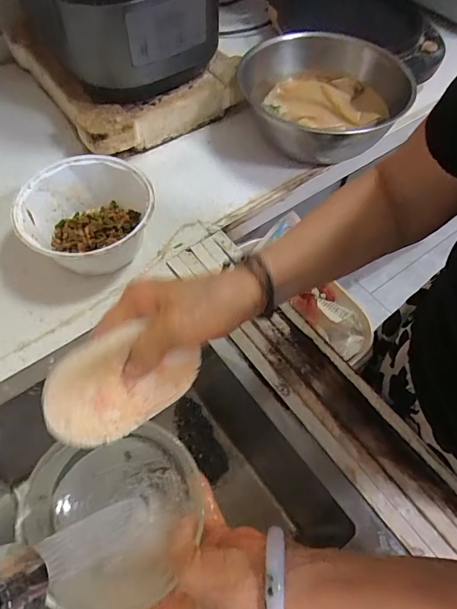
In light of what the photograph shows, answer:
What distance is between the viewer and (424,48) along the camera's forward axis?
75.5cm

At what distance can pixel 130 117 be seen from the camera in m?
0.614

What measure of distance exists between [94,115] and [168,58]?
13.8cm

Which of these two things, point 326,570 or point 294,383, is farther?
point 294,383

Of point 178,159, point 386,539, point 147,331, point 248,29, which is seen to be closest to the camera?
point 147,331

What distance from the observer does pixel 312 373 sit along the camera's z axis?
483mm

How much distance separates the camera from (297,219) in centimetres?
68.5

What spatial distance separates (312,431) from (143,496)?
189 millimetres

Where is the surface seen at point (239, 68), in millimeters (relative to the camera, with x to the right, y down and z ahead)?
(17, -379, 658)

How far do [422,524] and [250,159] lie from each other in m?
0.548

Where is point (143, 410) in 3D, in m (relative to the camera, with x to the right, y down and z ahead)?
(-0.064, 0.080, 0.306)

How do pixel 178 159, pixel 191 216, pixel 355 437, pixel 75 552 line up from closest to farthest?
pixel 75 552 → pixel 355 437 → pixel 191 216 → pixel 178 159

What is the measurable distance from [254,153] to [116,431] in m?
0.522

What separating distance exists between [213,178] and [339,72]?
0.982ft

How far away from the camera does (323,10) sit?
0.829m

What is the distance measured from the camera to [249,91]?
0.670 metres

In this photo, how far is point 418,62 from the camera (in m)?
0.746

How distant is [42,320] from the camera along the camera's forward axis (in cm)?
50.6

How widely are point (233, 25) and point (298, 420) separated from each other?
0.809 metres

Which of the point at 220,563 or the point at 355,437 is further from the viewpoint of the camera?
the point at 355,437

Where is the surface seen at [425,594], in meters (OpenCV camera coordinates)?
(0.125, 0.184, 0.260)

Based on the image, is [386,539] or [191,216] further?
[191,216]

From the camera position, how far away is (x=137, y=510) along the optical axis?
14.52 inches
